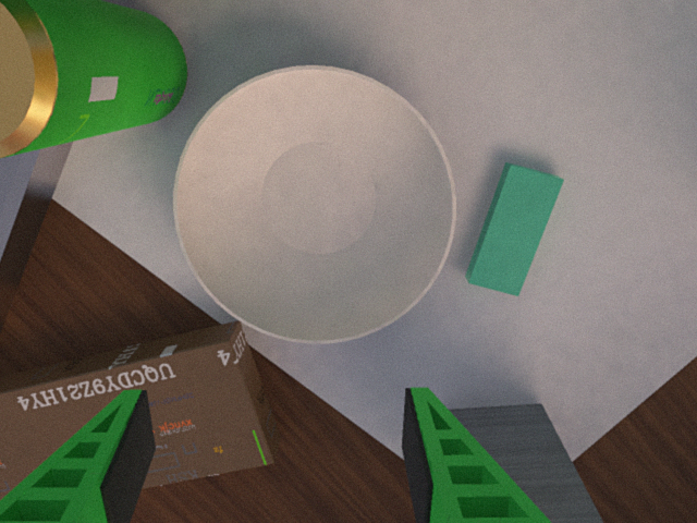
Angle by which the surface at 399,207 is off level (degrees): 30
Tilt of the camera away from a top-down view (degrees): 18
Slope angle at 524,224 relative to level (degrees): 0
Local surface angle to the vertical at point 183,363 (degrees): 90
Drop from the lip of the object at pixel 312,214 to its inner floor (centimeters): 3.5
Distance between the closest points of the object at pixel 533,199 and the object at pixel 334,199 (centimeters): 2.7
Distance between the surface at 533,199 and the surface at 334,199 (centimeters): 9.6
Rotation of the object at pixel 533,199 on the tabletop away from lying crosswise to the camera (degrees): 75
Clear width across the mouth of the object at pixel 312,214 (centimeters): 12.6
